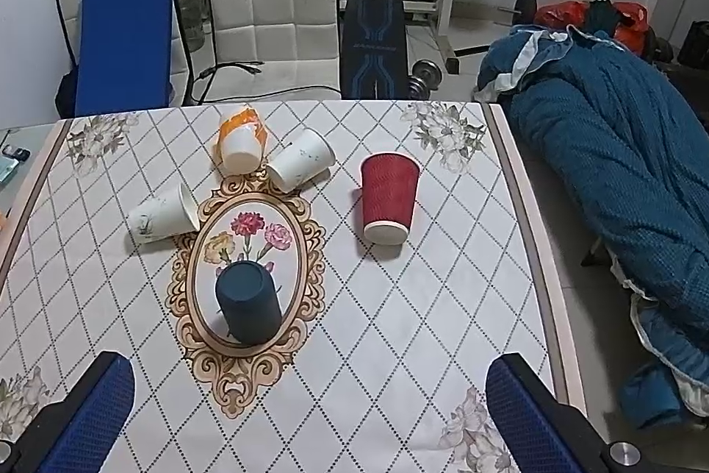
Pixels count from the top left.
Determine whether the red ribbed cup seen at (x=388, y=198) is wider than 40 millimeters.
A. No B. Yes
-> B.
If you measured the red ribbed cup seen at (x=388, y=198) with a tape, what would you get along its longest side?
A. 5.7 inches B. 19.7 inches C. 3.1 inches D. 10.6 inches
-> A.
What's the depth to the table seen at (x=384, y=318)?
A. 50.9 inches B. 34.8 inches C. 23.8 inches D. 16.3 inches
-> C.
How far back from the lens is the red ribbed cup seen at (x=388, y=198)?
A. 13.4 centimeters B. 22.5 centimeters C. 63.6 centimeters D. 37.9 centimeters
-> C.
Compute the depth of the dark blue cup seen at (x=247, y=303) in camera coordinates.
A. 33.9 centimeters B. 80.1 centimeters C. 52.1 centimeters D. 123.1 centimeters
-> C.
